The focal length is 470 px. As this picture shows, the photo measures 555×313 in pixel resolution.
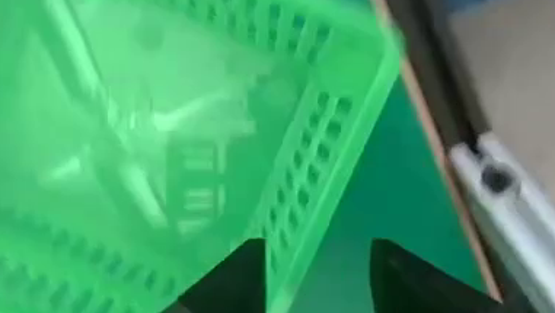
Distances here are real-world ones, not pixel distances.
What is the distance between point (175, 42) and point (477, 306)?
15.0 cm

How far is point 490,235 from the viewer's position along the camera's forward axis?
0.186 metres

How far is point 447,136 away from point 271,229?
3.16 inches

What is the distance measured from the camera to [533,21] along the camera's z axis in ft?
2.679

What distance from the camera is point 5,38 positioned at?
0.185m

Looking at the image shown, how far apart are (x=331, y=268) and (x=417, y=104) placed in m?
0.073

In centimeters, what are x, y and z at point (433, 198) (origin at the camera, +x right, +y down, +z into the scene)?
(6.2, 1.7, 18.8)

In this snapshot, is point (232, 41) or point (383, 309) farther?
point (232, 41)

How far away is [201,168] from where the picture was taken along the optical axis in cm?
18.8

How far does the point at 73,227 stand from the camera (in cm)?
18.9

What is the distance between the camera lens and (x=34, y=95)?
0.186 metres

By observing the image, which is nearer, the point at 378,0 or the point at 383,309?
the point at 383,309

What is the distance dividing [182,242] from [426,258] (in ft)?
0.325

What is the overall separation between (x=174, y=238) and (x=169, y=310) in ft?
0.409

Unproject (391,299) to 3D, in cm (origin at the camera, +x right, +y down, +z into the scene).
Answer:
(2.1, 2.7, 8.8)

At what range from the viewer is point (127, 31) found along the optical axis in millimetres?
184

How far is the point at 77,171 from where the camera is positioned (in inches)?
7.40

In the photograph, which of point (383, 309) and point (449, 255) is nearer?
point (383, 309)

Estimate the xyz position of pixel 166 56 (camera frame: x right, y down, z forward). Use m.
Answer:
(-0.043, -0.039, 0.185)

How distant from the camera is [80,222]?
189 millimetres
